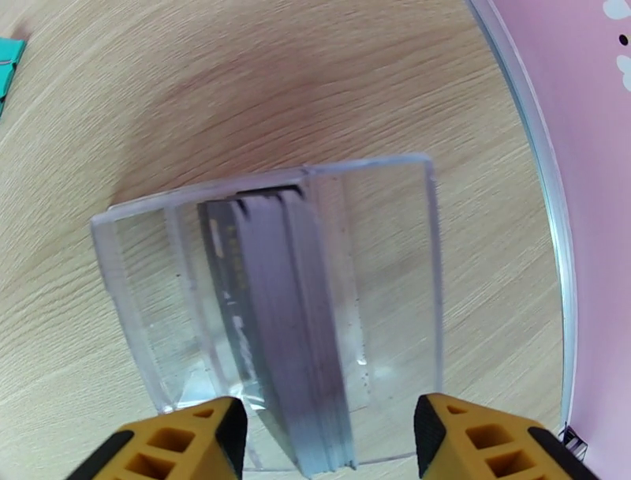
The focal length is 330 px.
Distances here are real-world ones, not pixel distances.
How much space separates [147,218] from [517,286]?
19.7cm

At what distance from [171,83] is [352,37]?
84 millimetres

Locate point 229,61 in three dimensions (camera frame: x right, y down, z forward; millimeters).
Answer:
(-42, -80, 121)

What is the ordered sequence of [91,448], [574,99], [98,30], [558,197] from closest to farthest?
[98,30]
[91,448]
[574,99]
[558,197]

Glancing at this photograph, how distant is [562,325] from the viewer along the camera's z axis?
188 millimetres

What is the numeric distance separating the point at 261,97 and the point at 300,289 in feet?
0.297

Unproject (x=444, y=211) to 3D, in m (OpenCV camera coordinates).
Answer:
(0.057, -0.018, 0.152)

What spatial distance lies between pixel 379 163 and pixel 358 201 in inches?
0.78

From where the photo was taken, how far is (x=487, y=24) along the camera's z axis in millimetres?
169

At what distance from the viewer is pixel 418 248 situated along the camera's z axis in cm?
15.3

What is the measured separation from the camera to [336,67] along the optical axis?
13.0 cm

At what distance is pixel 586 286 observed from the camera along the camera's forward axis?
0.763 feet

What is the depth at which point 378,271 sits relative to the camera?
0.497 ft

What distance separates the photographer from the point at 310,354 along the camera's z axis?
0.264 feet

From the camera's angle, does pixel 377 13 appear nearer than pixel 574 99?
Yes

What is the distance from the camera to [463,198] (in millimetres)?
153

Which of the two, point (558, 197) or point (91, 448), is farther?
point (558, 197)
